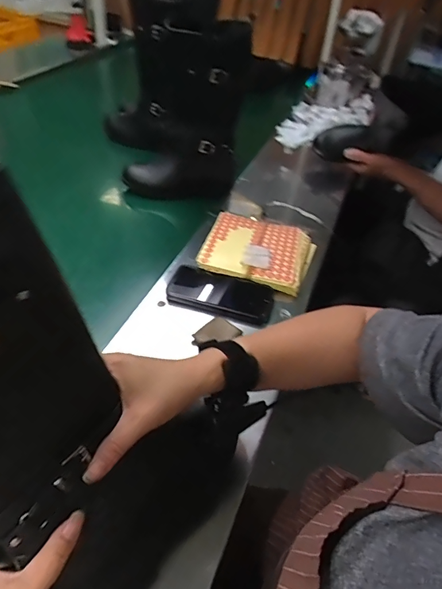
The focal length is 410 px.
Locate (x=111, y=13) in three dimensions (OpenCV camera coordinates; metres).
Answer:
(-0.461, -1.186, 1.711)

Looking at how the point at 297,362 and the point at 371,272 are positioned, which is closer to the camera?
the point at 297,362

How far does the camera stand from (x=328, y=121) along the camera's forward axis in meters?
1.25

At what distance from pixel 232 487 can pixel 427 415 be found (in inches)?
9.31

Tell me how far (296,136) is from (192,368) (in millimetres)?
1010

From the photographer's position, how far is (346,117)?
127.1cm

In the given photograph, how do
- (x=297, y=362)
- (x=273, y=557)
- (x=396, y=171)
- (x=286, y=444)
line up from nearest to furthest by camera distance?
(x=297, y=362)
(x=273, y=557)
(x=286, y=444)
(x=396, y=171)

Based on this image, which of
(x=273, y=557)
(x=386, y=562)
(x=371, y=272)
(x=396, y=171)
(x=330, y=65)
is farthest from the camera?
(x=330, y=65)

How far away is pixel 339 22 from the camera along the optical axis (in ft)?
3.90

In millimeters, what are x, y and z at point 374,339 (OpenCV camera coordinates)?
(148, 44, 392)

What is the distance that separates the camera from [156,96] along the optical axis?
95.7cm

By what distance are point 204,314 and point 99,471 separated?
14.00 inches

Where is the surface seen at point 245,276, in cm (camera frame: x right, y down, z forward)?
(4.1, -3.0, 68.3)

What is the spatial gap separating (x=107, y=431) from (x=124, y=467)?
0.15m

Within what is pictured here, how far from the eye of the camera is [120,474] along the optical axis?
44.9cm

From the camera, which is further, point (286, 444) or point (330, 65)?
point (330, 65)

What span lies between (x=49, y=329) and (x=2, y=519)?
14.3cm

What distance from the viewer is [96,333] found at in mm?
693

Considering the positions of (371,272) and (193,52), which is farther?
(371,272)

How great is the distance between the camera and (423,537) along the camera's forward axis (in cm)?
24.2

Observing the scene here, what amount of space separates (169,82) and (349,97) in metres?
0.73

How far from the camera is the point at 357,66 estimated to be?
52.54 inches

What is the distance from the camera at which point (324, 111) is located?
1.25m
